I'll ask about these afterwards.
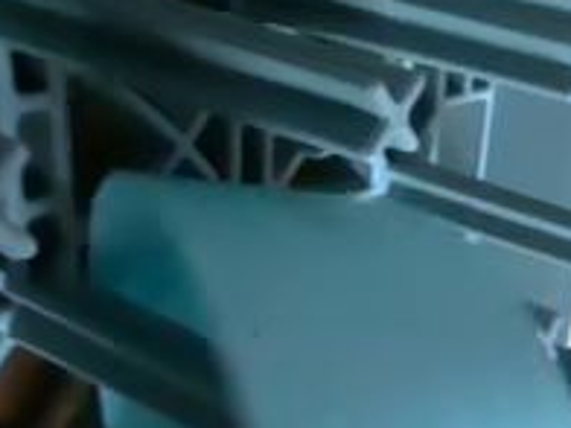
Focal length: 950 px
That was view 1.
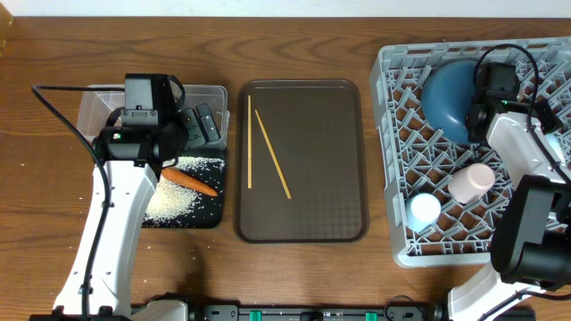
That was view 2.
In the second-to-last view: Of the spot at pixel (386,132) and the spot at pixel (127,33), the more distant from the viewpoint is the spot at pixel (127,33).
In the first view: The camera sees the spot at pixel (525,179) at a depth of 27.6 cm.
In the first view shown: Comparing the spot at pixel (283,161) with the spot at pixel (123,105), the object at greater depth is the spot at pixel (283,161).
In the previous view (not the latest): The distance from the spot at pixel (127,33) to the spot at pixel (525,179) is 15.4 cm.
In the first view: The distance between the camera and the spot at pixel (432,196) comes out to 24.6 cm.
